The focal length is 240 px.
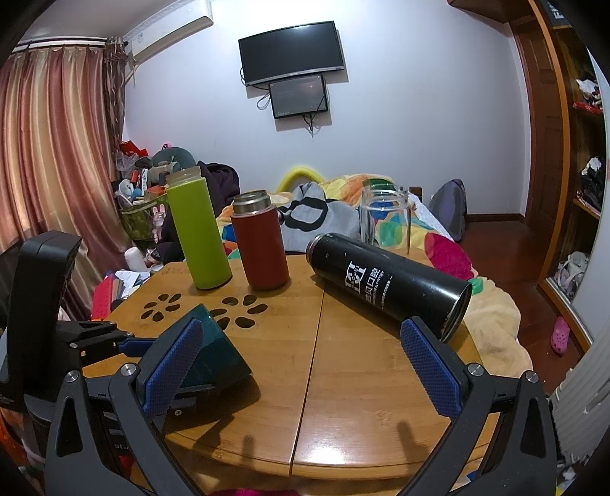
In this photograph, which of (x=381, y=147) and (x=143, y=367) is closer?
(x=143, y=367)

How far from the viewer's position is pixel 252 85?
4.775 ft

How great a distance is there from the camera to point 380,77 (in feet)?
4.278

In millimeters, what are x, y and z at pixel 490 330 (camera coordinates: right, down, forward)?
(300, 121, 265)

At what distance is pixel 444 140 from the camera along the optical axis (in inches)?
56.81

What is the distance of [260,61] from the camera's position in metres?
1.296

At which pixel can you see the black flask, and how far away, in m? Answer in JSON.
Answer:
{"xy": [388, 282], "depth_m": 0.206}

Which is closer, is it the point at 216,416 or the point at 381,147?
the point at 216,416

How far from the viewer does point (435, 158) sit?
5.033 feet

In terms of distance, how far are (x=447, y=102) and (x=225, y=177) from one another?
172.8 cm

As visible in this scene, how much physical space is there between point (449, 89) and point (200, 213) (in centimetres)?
201.7

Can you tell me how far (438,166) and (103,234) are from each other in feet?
8.978

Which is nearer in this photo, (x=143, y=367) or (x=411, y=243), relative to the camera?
(x=143, y=367)

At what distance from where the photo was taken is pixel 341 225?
57.4 cm

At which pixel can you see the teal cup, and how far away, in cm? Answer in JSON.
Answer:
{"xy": [217, 355], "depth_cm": 14.6}

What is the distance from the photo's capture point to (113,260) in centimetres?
147.8

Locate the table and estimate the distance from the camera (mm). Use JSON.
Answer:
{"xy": [342, 401], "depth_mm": 157}

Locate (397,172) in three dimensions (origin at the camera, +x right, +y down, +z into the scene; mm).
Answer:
(757, -632, 1648)

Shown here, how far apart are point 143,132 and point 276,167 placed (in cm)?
142.4

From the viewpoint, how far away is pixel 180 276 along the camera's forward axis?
40.4cm
